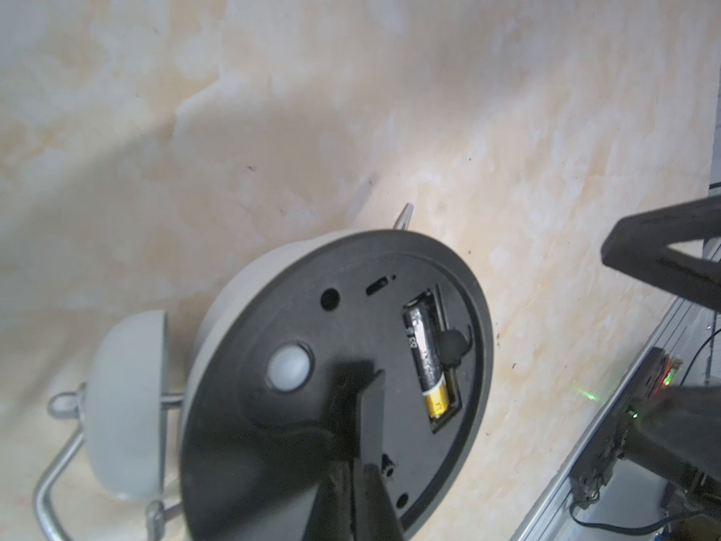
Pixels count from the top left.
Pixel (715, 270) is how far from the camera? The depth is 100 millimeters.
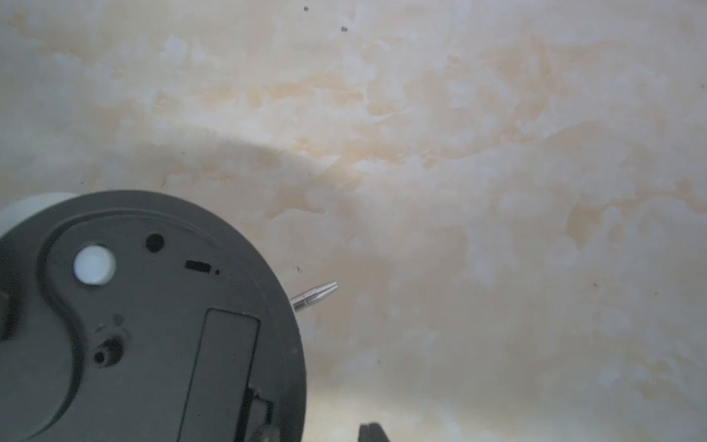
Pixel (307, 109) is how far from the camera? The depth is 167 millimeters.
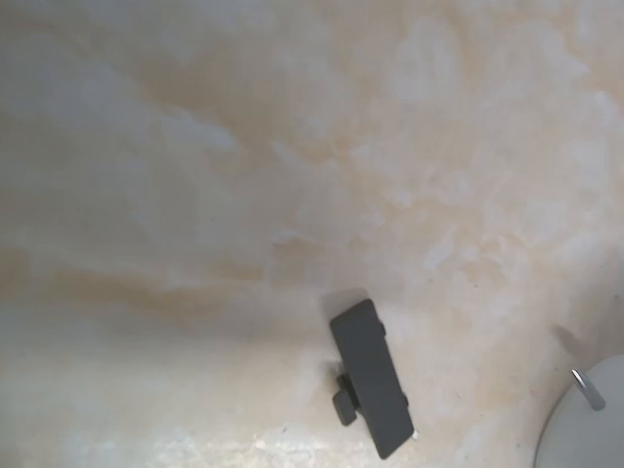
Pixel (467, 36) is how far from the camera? The depth is 122 millimeters.
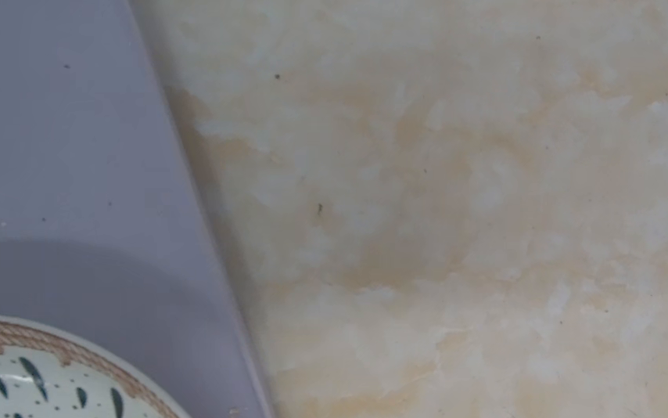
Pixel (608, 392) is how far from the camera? The depth is 189 millimeters.
